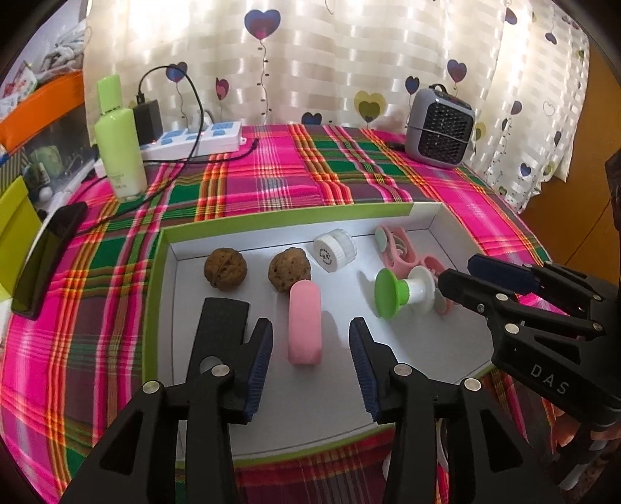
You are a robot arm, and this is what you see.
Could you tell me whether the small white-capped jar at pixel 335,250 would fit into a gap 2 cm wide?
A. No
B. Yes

A

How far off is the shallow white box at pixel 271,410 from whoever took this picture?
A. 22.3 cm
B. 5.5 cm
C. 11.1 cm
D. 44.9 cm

C

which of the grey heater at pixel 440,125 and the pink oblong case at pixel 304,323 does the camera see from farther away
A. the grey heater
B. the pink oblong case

A

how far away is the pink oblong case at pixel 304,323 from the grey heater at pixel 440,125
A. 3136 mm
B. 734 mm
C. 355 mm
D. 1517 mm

C

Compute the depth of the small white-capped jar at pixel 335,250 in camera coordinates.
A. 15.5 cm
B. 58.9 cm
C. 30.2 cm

A

